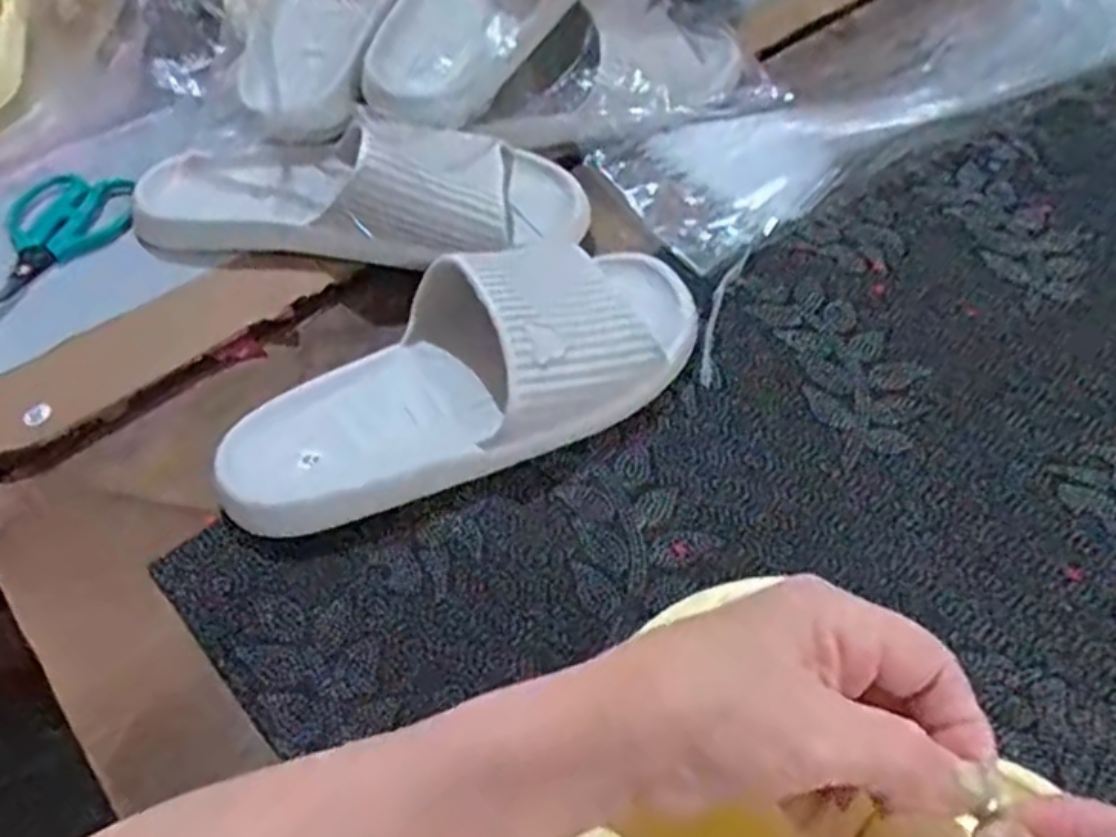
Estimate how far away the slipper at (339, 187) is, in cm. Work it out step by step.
Opposite edges: (138, 178), (590, 209)
Real size across the line of sight ≈ 27.8 cm
Apparent size = √((590 - 138)² + (209 - 178)²) = 453 px
Focal length ≈ 920 px
Depth = focal length · real size / apparent size = 920 · 27.8 / 453 = 56.5 cm
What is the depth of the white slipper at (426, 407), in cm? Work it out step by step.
Opposite edges: (213, 466), (689, 289)
Real size across the line of sight ≈ 26.8 cm
Apparent size = √((689 - 213)² + (466 - 289)²) = 508 px
Depth = focal length · real size / apparent size = 920 · 26.8 / 508 = 48.5 cm
